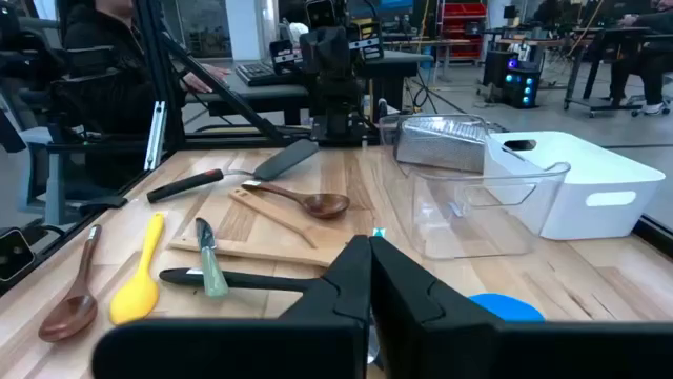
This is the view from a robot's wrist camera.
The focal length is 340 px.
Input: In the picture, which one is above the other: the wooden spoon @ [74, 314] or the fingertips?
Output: The fingertips.
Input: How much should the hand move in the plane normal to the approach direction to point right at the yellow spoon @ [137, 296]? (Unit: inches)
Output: Left by 8.2 inches / down by 6.3 inches.
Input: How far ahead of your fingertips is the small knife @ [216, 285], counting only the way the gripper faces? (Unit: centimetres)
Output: 16.5 centimetres.
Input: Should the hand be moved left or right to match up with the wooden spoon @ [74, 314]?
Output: Left.
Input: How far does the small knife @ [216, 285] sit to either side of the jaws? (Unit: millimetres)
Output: Left by 122 millimetres.
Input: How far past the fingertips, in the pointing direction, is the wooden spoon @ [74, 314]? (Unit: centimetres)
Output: 15.7 centimetres.
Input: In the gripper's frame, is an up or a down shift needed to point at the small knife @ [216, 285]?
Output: Down.
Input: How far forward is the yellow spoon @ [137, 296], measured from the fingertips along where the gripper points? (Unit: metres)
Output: 0.182 metres.
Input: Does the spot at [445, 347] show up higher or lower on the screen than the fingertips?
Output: Lower.
